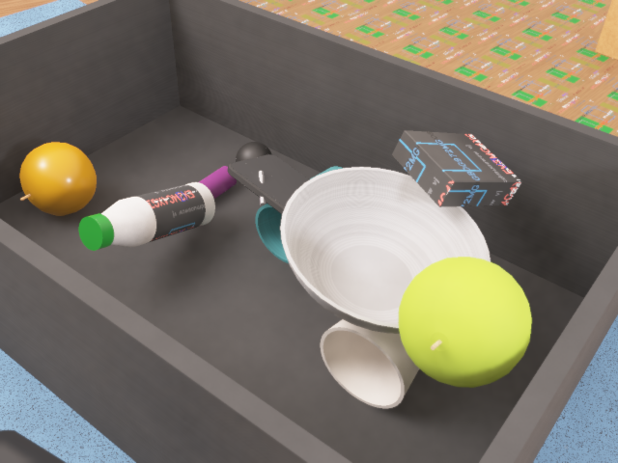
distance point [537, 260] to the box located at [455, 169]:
0.182 m
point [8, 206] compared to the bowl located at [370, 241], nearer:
the bowl located at [370, 241]
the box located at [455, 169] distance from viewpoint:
0.551 m
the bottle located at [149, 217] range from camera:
0.615 m
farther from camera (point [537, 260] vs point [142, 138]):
point [142, 138]
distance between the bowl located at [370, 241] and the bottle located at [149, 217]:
0.200 m
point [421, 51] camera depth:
2.473 m
